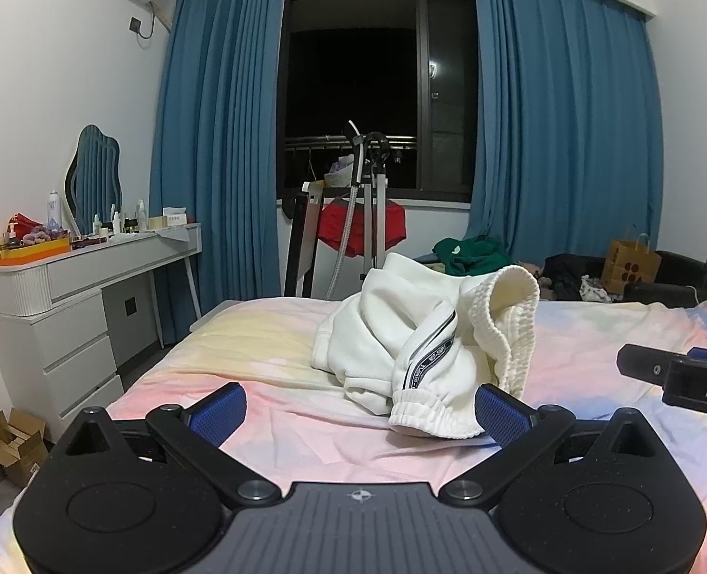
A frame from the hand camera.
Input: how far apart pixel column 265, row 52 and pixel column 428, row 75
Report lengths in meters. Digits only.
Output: 1.07
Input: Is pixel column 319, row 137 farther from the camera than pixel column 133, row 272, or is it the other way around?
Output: pixel column 319, row 137
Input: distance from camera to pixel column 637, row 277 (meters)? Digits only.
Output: 1.54
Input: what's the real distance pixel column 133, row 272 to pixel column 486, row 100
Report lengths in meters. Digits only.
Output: 2.02
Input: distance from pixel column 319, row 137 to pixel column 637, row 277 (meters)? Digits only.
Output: 2.28
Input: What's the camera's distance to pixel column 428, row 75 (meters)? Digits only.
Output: 2.03
